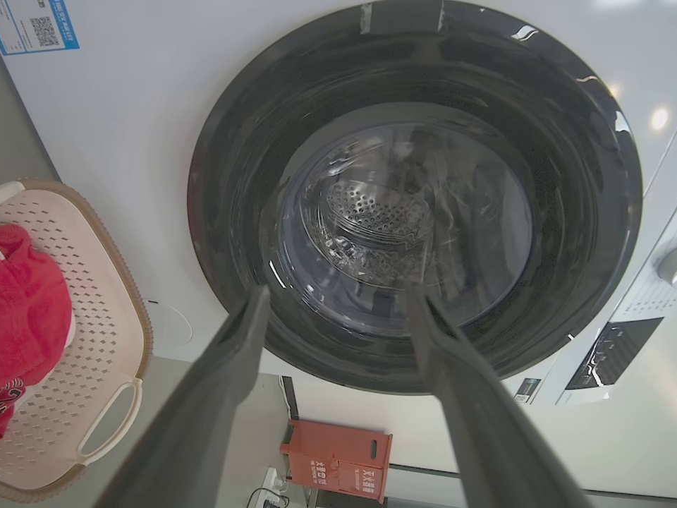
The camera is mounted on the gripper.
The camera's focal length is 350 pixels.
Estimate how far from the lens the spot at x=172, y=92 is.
33.9 cm
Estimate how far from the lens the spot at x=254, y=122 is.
33.1 cm
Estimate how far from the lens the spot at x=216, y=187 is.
36.9 cm
